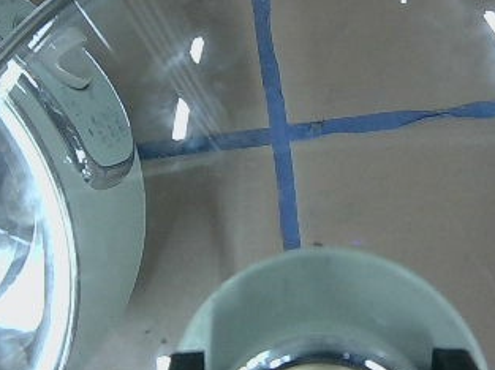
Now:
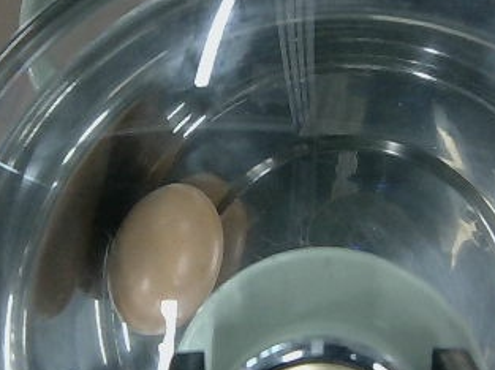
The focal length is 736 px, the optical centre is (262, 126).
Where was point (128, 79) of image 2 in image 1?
out of view
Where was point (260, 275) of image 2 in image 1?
moved
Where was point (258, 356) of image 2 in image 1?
moved
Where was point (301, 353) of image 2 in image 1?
moved
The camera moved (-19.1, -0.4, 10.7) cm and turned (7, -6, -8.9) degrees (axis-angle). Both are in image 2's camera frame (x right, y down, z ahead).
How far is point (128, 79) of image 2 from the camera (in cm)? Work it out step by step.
Same point in image 1: out of view, so can't triangulate
Estimated depth ≈ 22.8 cm
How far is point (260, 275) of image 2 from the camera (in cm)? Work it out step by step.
Same point in image 1: it moved, so can't triangulate
Estimated depth ≈ 16.2 cm
